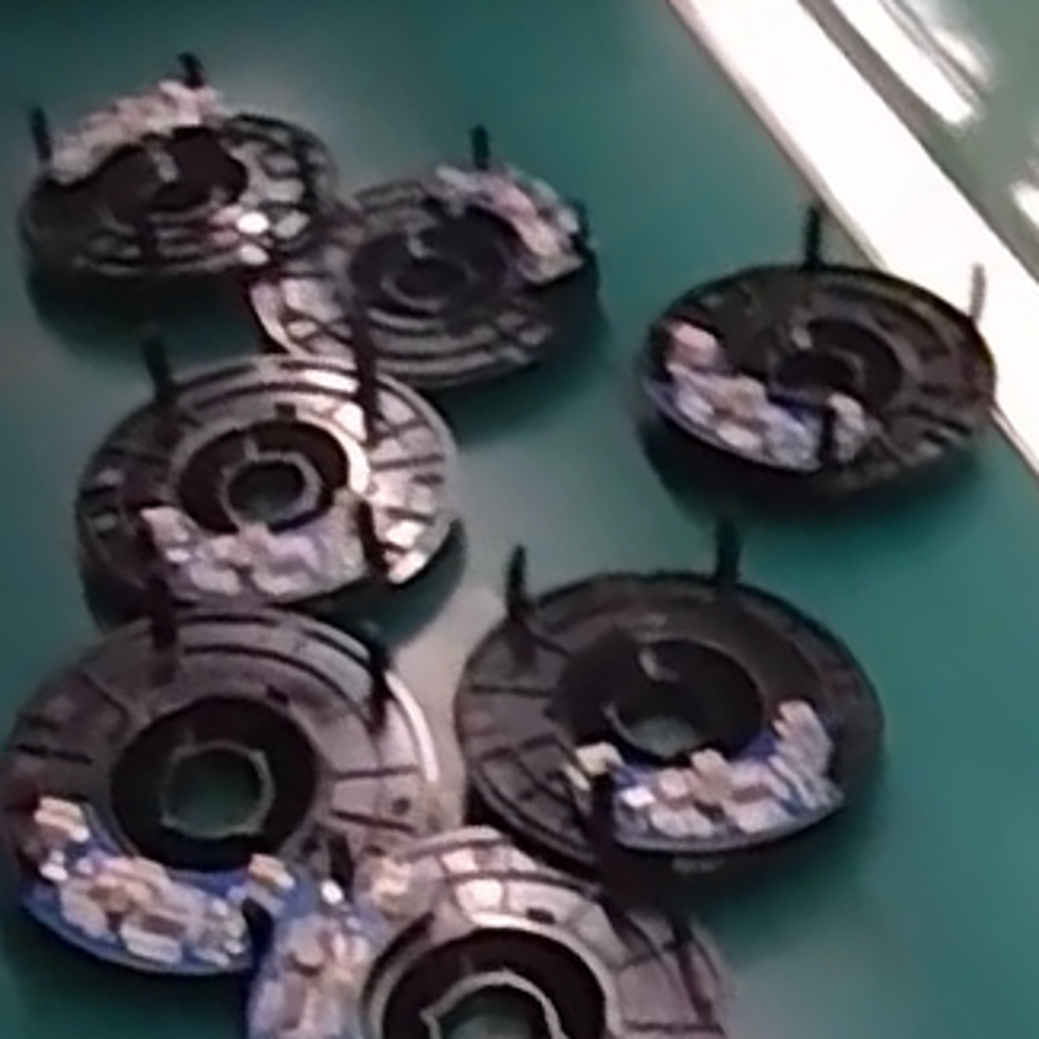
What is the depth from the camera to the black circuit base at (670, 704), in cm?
47.8
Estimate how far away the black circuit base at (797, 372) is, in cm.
57.0
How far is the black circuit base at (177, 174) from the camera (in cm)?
64.0
